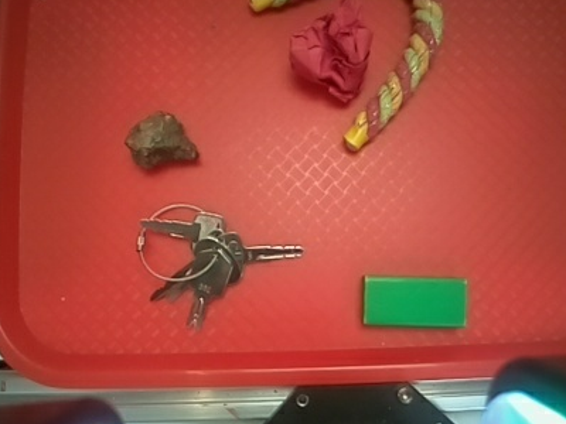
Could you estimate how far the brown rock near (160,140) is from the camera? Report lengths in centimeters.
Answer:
Approximately 27.7 cm.
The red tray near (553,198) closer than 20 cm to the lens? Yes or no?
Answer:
No.
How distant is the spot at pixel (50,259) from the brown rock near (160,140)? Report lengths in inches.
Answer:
~4.1 in
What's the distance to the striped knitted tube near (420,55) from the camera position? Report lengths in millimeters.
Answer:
The camera is 288 mm from the striped knitted tube near (420,55).
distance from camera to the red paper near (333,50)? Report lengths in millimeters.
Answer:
The camera is 273 mm from the red paper near (333,50).
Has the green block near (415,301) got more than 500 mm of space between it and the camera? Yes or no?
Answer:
No.
